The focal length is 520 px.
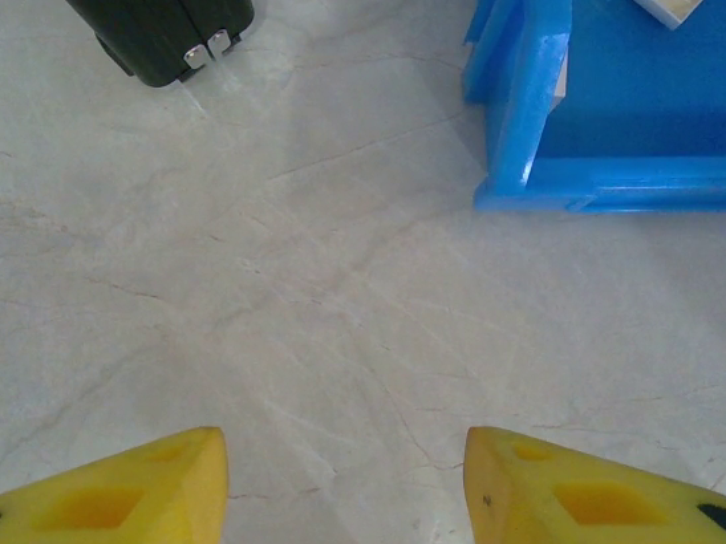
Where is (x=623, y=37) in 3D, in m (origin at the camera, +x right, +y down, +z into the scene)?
(0.131, -0.118, 0.262)

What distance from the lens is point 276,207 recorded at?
0.839 ft

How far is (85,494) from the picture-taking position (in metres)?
0.069

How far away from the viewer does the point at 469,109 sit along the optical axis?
261 millimetres

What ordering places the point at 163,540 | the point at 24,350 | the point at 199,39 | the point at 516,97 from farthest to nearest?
1. the point at 24,350
2. the point at 199,39
3. the point at 516,97
4. the point at 163,540

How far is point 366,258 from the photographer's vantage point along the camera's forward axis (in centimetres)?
25.4

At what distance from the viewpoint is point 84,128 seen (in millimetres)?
257

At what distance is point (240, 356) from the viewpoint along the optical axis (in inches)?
9.83

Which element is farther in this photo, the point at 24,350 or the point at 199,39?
the point at 24,350

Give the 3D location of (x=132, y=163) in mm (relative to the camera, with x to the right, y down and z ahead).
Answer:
(-117, -55, 256)

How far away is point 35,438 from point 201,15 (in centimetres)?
21.2

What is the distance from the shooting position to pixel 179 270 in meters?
0.253

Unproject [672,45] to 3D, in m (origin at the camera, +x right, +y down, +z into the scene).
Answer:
(0.154, -0.113, 0.262)

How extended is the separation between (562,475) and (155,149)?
24.4 centimetres

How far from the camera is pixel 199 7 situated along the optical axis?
207 mm

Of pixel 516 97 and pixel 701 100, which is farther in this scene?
pixel 701 100

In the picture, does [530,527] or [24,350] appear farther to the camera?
[24,350]

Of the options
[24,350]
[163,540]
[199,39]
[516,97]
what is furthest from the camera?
[24,350]

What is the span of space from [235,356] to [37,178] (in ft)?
0.448

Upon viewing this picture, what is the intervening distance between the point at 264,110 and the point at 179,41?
0.054m

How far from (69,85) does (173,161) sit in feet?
0.228

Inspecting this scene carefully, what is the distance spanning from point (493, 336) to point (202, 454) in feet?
0.638

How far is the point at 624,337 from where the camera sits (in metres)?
0.253
